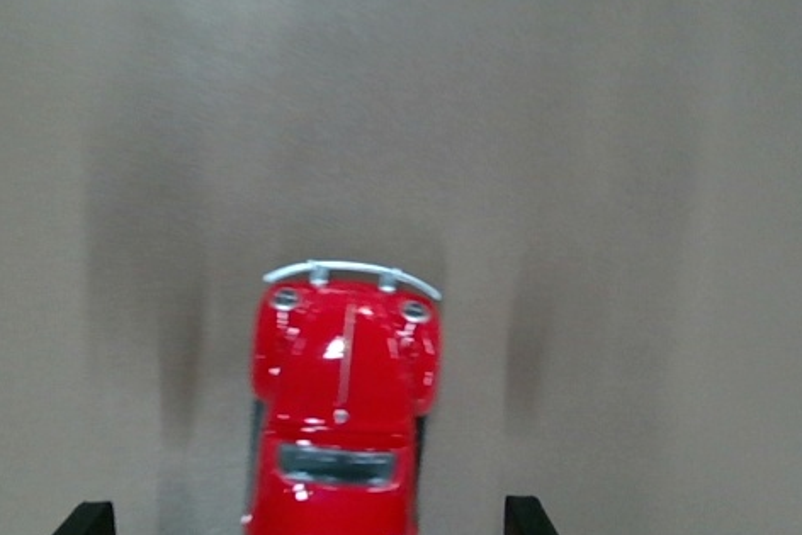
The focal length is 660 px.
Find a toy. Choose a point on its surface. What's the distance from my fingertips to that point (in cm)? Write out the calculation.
Where the fingertips would meet: at (313, 512), depth ≈ 16.4 cm
Toy: at (347, 349), depth ≈ 15.1 cm
Ahead = object depth − fingertip depth = 15.1 − 16.4 = -1.3 cm
Right of the fingertips ≈ 0.9 cm
Down from the fingertips ≈ -4.3 cm
Straight-line distance = √(ahead² + right² + down²) = √((-1.3)² + 0.9² + (-4.3)²) = 4.6 cm
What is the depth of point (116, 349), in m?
0.172
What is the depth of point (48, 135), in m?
0.166
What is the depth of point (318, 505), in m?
0.148
